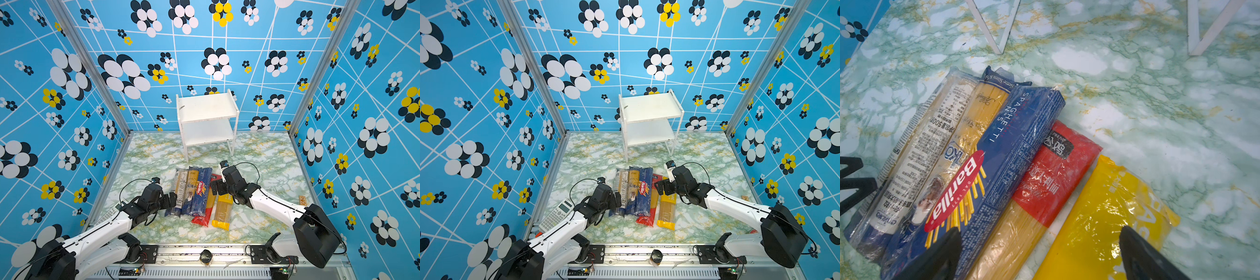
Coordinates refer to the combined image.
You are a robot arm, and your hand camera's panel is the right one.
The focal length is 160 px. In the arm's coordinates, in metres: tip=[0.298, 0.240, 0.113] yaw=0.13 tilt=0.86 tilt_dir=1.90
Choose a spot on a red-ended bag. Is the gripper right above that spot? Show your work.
Red-ended bag: at (1058, 162)
Where the gripper would land: (1057, 221)
Error right in the image: about 0.007 m
Error up in the image: about 0.058 m
Image right, in the arm's axes = (cos(yaw), sin(yaw)) = (cos(0.13), sin(0.13)) = (0.992, 0.130)
Image up, in the arm's axes = (-sin(yaw), cos(yaw)) = (-0.130, 0.992)
Move = error right * image right + error up * image up = 0.007 * (0.992, 0.130) + 0.058 * (-0.130, 0.992) = (-0.001, 0.058) m
Goal = tip + move = (0.298, 0.240) + (-0.001, 0.058) = (0.297, 0.298) m
Distance to move = sqrt((-0.001)^2 + 0.058^2) = 0.058 m
Lined up (within 0.02 m)? 0.058 >= 0.02, so no
